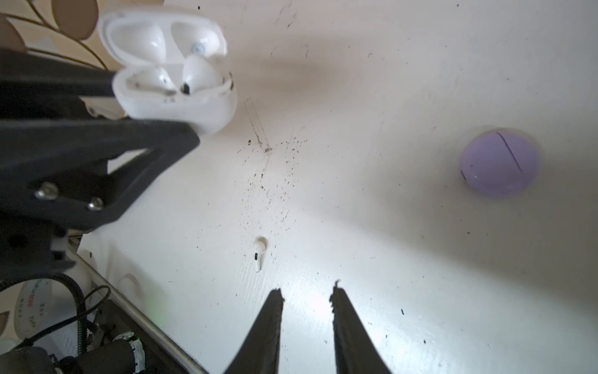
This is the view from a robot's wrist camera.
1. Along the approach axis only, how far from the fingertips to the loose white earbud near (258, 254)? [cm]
roughly 11.7 centimetres
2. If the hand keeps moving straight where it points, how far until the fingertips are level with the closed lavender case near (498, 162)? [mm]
roughly 91 millimetres
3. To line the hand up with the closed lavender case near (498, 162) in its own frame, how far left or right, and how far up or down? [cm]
right by 15.3 centimetres and up by 2.5 centimetres
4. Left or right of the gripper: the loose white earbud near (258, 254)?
left
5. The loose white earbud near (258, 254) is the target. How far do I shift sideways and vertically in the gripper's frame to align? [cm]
left by 5.3 centimetres and down by 8.9 centimetres
